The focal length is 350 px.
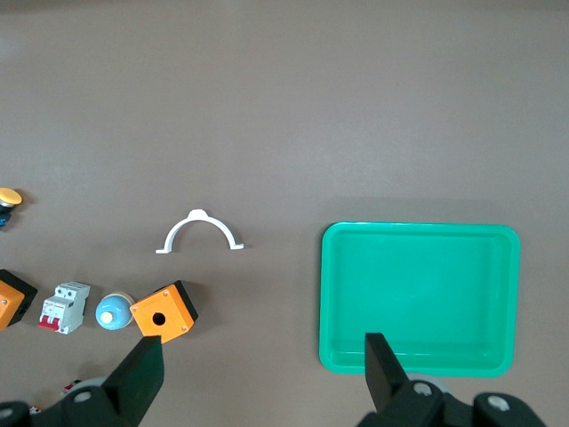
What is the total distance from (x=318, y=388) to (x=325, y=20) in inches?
25.52

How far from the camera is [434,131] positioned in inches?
23.20

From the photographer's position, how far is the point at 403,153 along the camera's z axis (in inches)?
23.34

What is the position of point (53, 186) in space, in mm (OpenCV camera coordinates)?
(-416, -51, 610)

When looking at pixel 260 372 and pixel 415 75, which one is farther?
pixel 260 372

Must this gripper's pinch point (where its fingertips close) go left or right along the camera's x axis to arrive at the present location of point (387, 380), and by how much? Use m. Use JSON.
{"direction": "right", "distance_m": 0.045}

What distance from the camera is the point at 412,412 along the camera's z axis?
0.094 metres

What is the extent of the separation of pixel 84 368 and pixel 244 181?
0.458 m

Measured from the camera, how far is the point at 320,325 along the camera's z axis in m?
0.597

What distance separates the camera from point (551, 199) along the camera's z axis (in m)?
0.592

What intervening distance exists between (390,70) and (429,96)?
8.0 cm

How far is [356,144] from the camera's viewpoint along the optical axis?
594 mm

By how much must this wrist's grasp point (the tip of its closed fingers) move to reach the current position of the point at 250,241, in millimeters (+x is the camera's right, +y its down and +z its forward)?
(-53, -13, 445)

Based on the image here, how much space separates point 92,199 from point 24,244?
151 mm

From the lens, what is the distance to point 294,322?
616mm

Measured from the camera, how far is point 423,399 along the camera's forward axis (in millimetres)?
99

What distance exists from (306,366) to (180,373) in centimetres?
23.1

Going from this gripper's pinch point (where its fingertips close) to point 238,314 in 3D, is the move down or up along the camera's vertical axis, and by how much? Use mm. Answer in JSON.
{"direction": "down", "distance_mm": 119}

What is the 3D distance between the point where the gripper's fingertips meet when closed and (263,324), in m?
0.475

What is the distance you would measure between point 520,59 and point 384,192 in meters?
0.321

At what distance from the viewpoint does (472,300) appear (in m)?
0.605

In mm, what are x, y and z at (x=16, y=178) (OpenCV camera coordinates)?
(-484, -65, 610)

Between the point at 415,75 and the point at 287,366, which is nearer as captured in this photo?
the point at 415,75

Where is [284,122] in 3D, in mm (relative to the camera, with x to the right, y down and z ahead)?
(-3, -160, 594)
